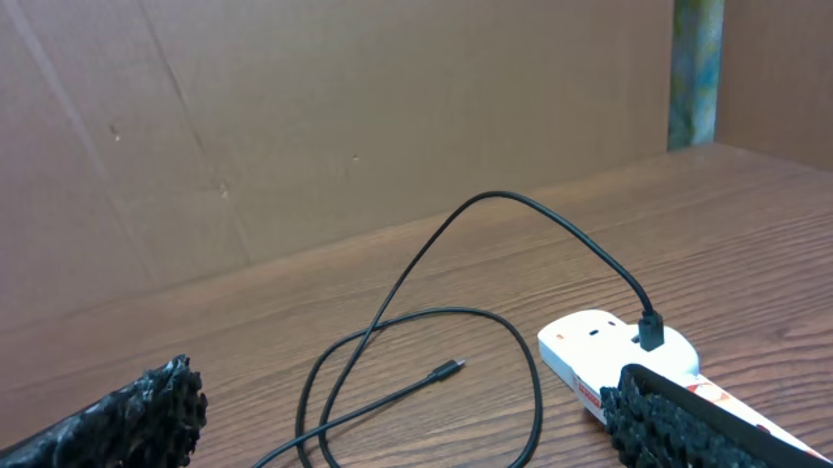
Tell me how much farther the gripper must advance to line up with the black plug at (650,330). Use a full sentence.
Answer: Projected onto the approach axis, the distance from the fingertips to the black plug at (650,330) comes to 135 millimeters.
Left of the end effector or right of it, where's the black plug at (650,330)? Use a full sentence.
Answer: Compared with the jaws, the black plug at (650,330) is off to the right.
